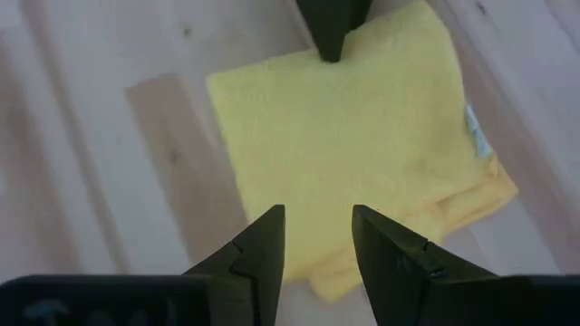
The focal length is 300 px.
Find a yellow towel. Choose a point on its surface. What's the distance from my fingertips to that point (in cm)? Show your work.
Where the fingertips would meet: pixel (320, 215), depth ≈ 10.9 cm
Yellow towel: pixel (353, 163), depth ≈ 19.3 cm
Forward = object depth - fingertip depth = 19.3 - 10.9 = 8.4 cm
Right of the fingertips ≈ 3.0 cm
Down from the fingertips ≈ -1.9 cm
Straight-line distance = sqrt(forward^2 + right^2 + down^2) = sqrt(8.4^2 + 3.0^2 + (-1.9)^2) = 9.1 cm
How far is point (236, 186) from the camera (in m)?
0.198
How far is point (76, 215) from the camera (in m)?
0.188
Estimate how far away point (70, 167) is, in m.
0.194
